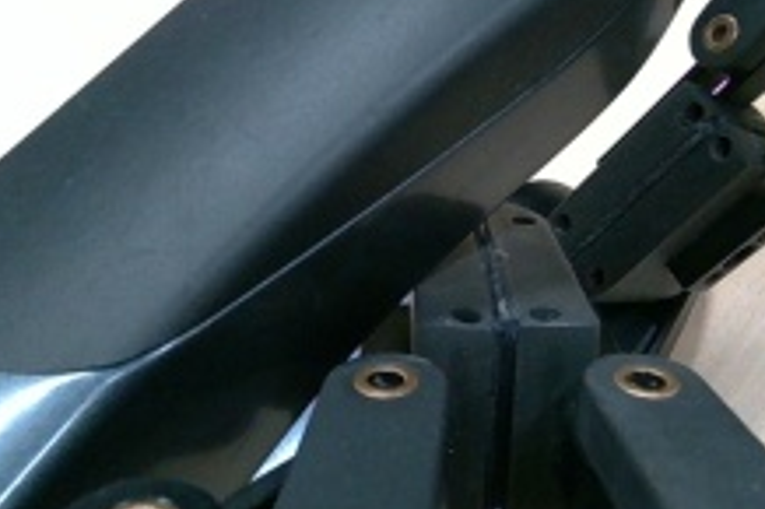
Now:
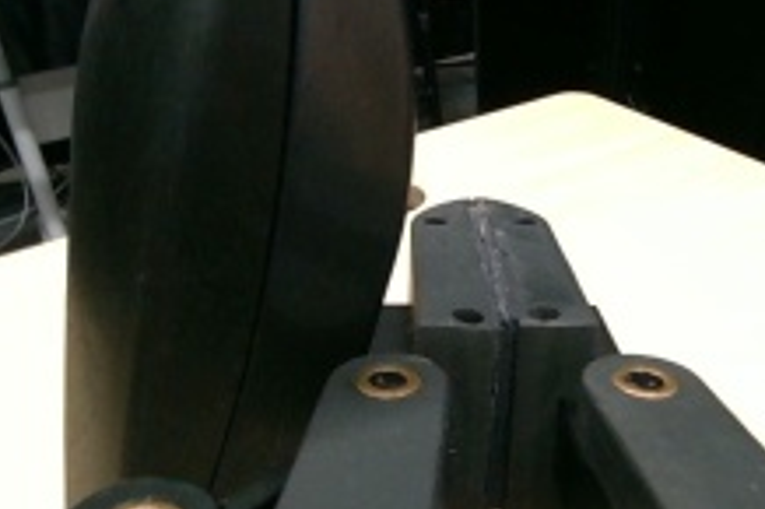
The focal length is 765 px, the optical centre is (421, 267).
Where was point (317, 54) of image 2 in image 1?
moved
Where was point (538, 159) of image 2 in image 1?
out of view
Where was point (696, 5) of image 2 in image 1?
out of view
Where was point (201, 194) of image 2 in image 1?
moved
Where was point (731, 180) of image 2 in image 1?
out of view
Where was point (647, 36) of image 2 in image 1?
out of view
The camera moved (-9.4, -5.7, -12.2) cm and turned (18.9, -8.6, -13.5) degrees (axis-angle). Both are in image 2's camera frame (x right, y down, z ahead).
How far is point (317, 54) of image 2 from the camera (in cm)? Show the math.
In image 1: it moved, so can't triangulate
Depth by eye ≈ 7.6 cm
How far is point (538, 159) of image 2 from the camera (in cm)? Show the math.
In image 1: out of view, so can't triangulate
Depth by eye ≈ 58.7 cm
